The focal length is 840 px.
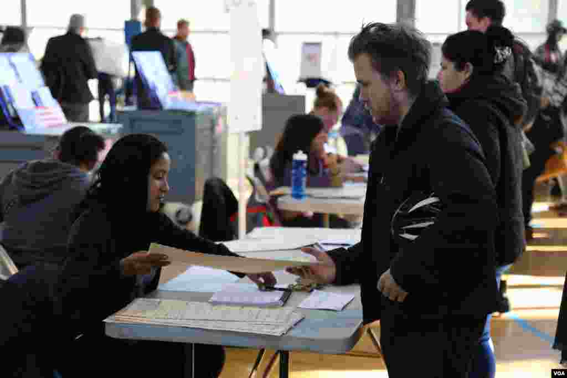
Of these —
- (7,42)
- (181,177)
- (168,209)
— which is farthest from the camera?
(7,42)

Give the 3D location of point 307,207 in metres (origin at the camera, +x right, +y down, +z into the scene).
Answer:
(0.13, 0.10, 4.55)

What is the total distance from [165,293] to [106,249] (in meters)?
0.22

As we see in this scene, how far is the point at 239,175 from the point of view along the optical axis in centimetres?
443

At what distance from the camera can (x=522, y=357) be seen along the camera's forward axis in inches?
171

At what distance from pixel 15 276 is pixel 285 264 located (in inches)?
30.7

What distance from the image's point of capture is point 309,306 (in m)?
2.28

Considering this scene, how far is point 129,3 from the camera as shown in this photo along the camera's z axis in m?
13.5

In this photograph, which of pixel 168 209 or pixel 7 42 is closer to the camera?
pixel 168 209

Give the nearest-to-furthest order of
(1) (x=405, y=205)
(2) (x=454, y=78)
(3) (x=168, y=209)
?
(1) (x=405, y=205) → (2) (x=454, y=78) → (3) (x=168, y=209)

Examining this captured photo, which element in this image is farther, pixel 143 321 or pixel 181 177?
pixel 181 177

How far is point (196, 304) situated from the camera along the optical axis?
2.27 metres

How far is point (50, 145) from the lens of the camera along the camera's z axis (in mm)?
5910

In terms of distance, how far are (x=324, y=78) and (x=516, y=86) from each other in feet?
24.8

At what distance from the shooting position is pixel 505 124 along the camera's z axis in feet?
9.43

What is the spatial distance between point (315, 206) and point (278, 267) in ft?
7.96

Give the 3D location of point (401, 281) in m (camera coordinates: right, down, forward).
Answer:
(0.25, 0.19, 1.75)

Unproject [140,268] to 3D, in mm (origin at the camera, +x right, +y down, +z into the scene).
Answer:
(-389, 216, 2299)

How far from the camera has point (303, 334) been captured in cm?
202

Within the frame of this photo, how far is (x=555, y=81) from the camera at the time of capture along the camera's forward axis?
334 inches

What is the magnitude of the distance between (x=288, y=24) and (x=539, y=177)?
19.0 feet

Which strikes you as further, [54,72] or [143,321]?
[54,72]

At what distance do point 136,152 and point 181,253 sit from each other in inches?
20.5
